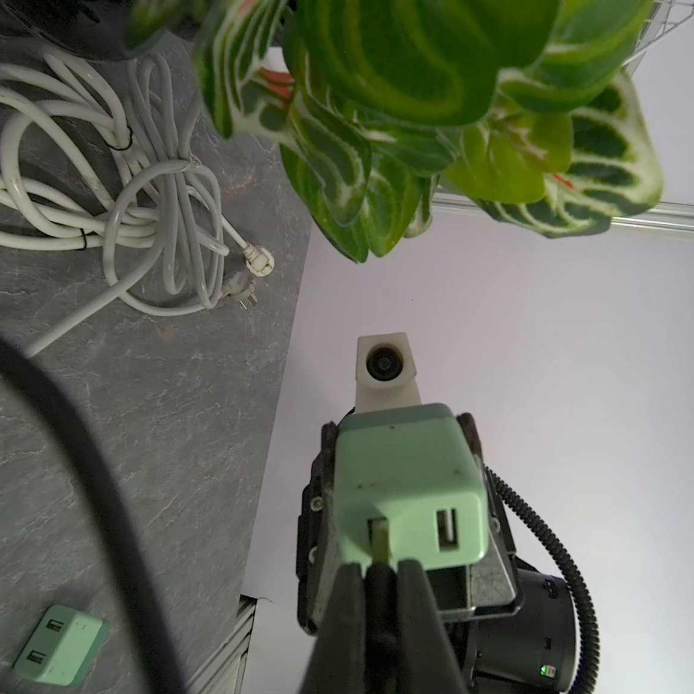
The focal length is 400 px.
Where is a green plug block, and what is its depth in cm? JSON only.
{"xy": [56, 658], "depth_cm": 27.7}
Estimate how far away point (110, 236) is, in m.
0.264
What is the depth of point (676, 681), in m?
0.614
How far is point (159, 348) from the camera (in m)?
0.368
